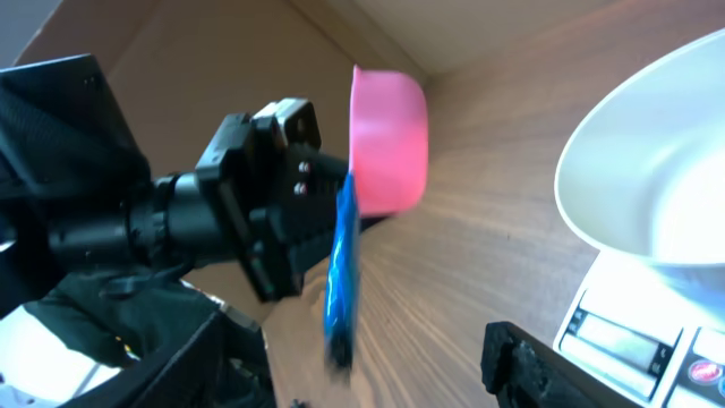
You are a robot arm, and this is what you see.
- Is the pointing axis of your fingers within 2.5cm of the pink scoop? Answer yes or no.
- No.
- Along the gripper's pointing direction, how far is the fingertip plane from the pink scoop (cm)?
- 9.4cm ahead.
